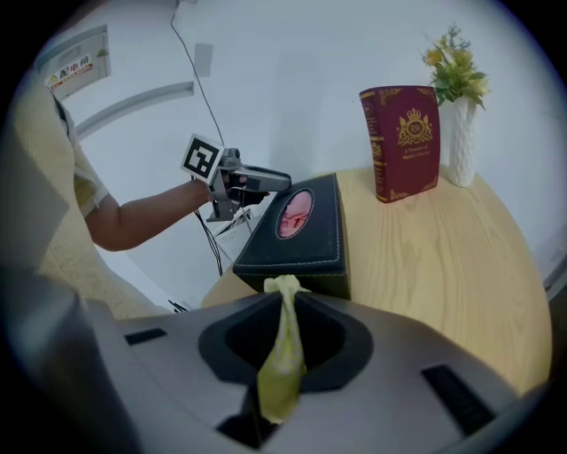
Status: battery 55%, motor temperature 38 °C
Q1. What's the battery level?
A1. The battery is at 55%.

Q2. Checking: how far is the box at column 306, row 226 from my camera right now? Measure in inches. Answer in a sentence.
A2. The photo places the box at column 306, row 226 at a depth of 5.9 in.

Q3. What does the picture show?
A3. A gripper holds a yellow cloth near a wooden table with a black tissue box, a dark red book and a vase of flowers, while a person holds another gripper at the left.

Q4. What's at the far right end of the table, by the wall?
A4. A white vase of flowers

